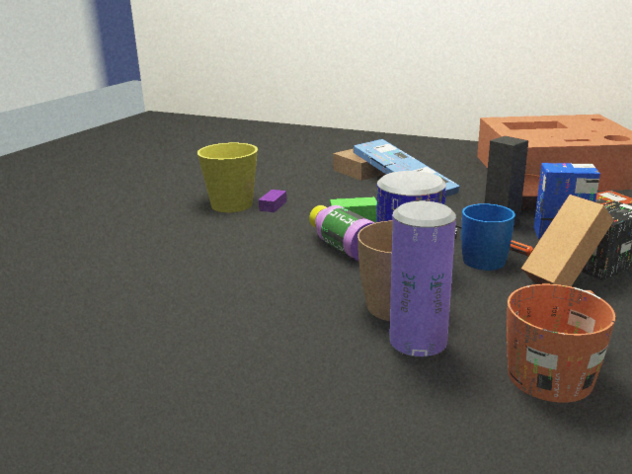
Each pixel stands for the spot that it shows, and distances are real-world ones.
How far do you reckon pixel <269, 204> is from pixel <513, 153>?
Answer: Approx. 341 millimeters.
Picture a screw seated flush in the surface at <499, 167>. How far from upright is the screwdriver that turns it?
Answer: Approx. 90°.
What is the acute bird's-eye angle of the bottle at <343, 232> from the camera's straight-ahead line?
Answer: Approx. 33°.
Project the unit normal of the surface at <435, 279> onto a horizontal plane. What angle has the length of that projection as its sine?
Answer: Approx. 90°.
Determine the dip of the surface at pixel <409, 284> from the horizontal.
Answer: Approx. 90°.
